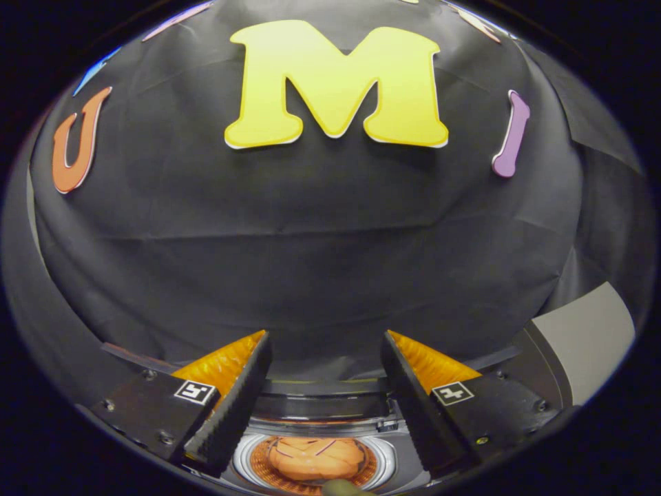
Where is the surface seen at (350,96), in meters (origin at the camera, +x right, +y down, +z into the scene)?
(0.029, -0.263, 0.258)

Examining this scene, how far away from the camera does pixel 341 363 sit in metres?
0.61

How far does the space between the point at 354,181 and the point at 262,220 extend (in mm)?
168

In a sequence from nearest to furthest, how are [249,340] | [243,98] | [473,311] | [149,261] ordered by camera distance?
[249,340] → [243,98] → [149,261] → [473,311]

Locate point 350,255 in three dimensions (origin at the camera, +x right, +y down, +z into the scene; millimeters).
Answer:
(39, 17, 422)

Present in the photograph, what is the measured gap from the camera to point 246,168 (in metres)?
0.31

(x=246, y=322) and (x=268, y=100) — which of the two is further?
(x=246, y=322)

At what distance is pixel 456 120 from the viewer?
290mm

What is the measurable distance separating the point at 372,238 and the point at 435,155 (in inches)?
8.52

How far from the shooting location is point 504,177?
14.50 inches

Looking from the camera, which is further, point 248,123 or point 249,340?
point 248,123

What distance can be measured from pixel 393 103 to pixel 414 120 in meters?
0.05

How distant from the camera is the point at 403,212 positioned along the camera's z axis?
1.271 ft

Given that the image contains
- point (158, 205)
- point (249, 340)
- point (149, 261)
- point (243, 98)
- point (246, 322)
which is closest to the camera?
point (249, 340)

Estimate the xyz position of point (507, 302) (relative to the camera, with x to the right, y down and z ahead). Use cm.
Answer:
(61.5, 21.3, 55.9)

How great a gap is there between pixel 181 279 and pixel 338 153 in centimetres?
42.5

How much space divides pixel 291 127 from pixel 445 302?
607 mm

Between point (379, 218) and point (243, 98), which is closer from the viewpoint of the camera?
point (243, 98)

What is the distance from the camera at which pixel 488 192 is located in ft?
1.27

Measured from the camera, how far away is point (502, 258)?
1.631ft

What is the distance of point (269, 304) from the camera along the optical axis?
18.49 inches

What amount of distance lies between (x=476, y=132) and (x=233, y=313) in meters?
0.70

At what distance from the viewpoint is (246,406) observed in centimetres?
7.2
